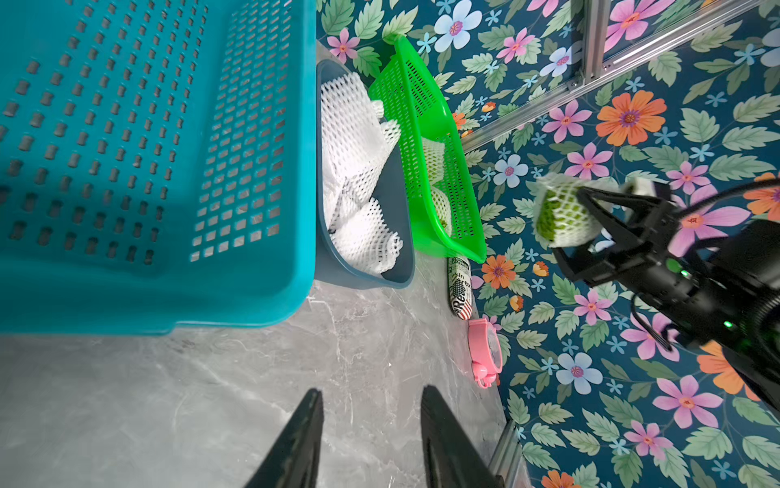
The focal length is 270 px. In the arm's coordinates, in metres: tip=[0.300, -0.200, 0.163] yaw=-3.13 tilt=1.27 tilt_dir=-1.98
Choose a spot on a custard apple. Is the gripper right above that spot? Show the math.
Custard apple: at (551, 212)
Where the gripper would land: (187, 417)
Gap right in the image: about 0.267 m
Gap up in the image: about 0.219 m
Image right, in the arm's axes = (cos(yaw), sin(yaw)) = (cos(-3.13), sin(-3.13)) = (-1.000, -0.012)
Image up, in the arm's axes = (-sin(yaw), cos(yaw)) = (0.012, -1.000)
Move = gap right * image right + gap up * image up = 0.267 * (-1.000, -0.012) + 0.219 * (0.012, -1.000) = (-0.264, -0.222) m
Target = tip + move = (0.300, -0.200) + (-0.264, -0.222) = (0.036, -0.422) m
Distance to move = sqrt((-0.264)^2 + (-0.222)^2) = 0.345 m
Lined up (within 0.02 m)? 0.345 >= 0.02, so no
